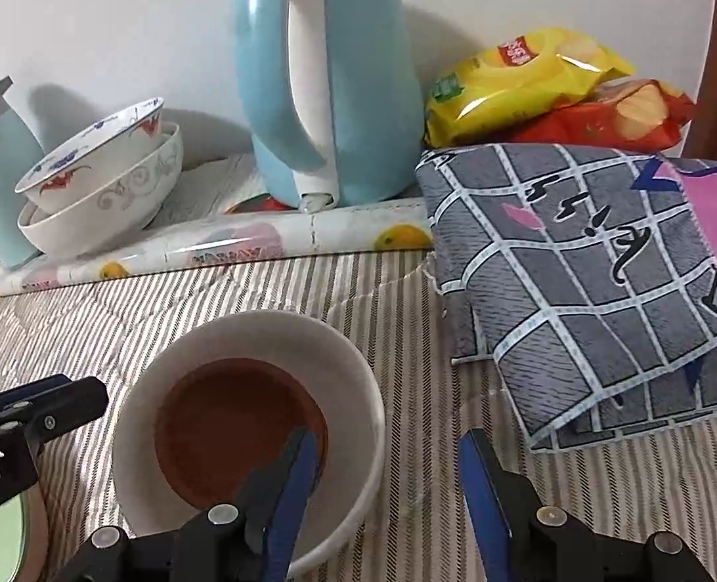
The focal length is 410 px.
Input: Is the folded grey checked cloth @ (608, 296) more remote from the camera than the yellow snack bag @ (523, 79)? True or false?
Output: false
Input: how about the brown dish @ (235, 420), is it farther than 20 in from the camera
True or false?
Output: false
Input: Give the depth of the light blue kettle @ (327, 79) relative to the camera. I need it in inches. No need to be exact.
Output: 9 in
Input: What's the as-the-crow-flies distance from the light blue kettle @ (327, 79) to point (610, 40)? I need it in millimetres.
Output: 317 mm
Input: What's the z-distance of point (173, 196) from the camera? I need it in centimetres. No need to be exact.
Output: 40 cm
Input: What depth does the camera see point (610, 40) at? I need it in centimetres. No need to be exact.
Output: 31 cm
